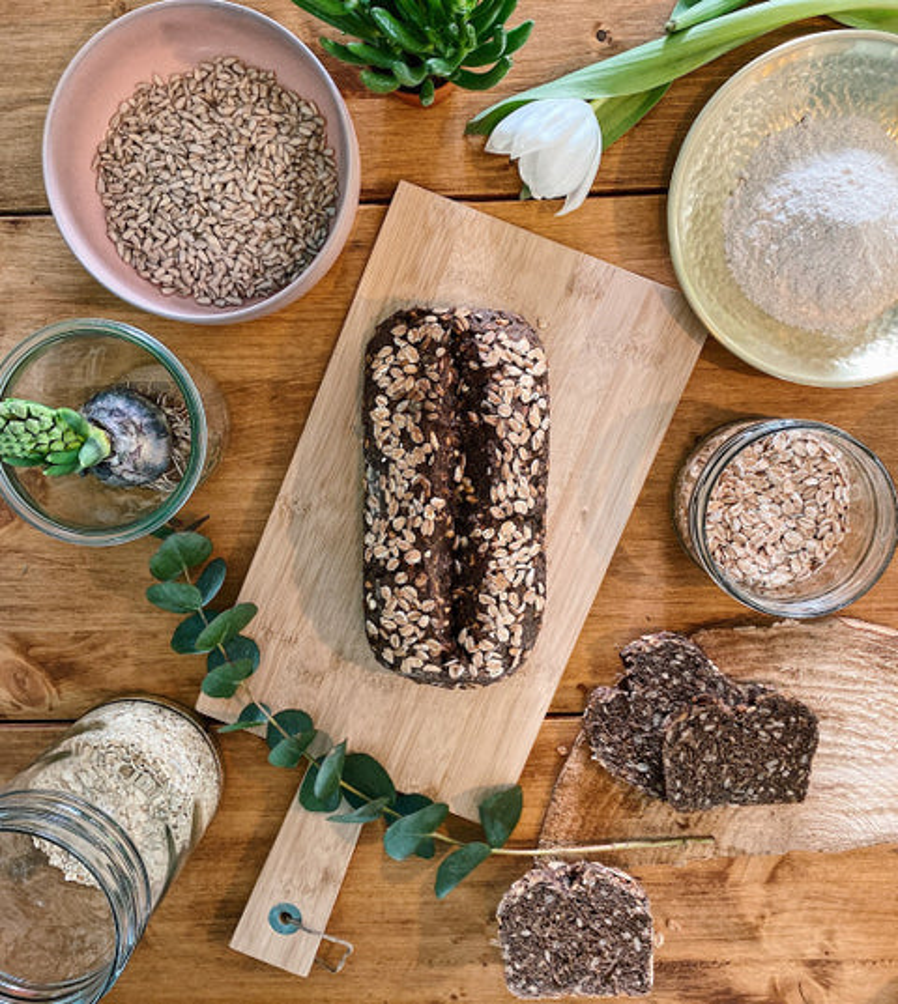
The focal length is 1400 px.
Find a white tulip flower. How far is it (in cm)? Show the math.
Location: (552, 148)
Opposite edges: (517, 109), (590, 187)
Size in pixels = sqrt((590 - 517)^2 + (187 - 109)^2) = 107 px
True size ≈ 5.9 cm
Depth = focal length * true size / size in pixels = 1400 * 5.9 / 107 = 77.2 cm
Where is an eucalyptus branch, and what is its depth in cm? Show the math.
Location: (304, 733)
Opposite edges: (146, 593), (680, 846)
Size in pixels = sqrt((680 - 146)^2 + (846 - 593)^2) = 591 px
True size ≈ 33.9 cm
Depth = focal length * true size / size in pixels = 1400 * 33.9 / 591 = 80.3 cm
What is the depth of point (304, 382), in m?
0.825
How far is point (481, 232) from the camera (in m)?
0.807
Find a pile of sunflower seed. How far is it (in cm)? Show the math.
Location: (217, 182)
Opposite edges: (156, 77), (279, 288)
Size in pixels = sqrt((279 - 156)^2 + (288 - 77)^2) = 244 px
True size ≈ 13.9 cm
Depth = focal length * true size / size in pixels = 1400 * 13.9 / 244 = 79.8 cm
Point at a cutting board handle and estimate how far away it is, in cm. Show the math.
Location: (296, 887)
Opposite edges: (266, 961), (326, 814)
Size in pixels = sqrt((326 - 266)^2 + (961 - 814)^2) = 159 px
True size ≈ 9.4 cm
Depth = focal length * true size / size in pixels = 1400 * 9.4 / 159 = 82.8 cm
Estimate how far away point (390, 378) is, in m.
0.777
